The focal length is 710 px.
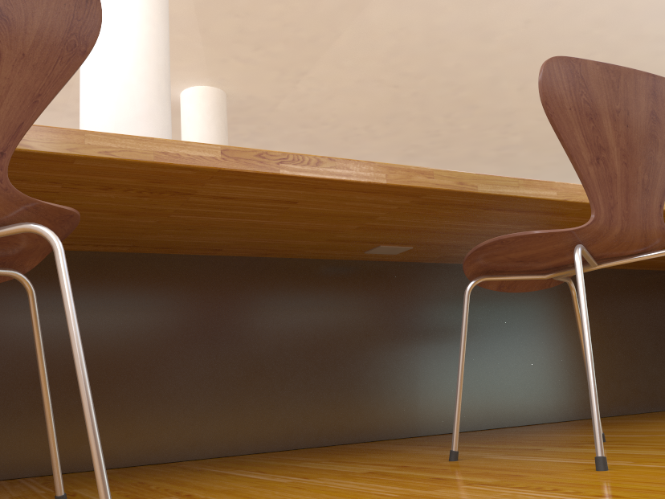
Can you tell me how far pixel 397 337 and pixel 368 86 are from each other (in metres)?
4.83

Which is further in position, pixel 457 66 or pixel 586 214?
pixel 457 66

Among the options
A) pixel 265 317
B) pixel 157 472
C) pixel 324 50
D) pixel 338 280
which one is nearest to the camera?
pixel 157 472

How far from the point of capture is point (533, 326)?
2571 millimetres

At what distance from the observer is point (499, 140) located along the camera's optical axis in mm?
8209

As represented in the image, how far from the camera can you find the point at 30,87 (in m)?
0.85

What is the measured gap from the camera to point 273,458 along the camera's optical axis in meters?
1.78

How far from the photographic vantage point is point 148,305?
192cm

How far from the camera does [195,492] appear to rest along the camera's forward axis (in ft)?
3.82

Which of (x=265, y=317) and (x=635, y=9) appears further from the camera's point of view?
(x=635, y=9)

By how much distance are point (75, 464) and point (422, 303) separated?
1.16 metres

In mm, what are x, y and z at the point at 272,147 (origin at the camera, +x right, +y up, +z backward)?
(-673, 1148, -7984)

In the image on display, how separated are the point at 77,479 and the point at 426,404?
1.12 metres

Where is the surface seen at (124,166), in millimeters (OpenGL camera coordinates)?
(-370, 147, -1257)

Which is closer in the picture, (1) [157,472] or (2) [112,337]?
(1) [157,472]

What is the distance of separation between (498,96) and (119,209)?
20.3 ft

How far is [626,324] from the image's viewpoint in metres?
2.80

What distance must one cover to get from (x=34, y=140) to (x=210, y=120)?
535cm

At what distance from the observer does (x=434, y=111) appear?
24.2 ft

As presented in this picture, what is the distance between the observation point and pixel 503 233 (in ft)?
6.69

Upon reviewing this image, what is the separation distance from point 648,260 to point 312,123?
16.8 ft

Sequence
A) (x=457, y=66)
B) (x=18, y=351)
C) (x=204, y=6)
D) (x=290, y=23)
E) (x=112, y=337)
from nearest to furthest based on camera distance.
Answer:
1. (x=18, y=351)
2. (x=112, y=337)
3. (x=204, y=6)
4. (x=290, y=23)
5. (x=457, y=66)

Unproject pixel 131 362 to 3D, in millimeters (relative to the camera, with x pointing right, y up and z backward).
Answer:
(-529, -298, -1870)
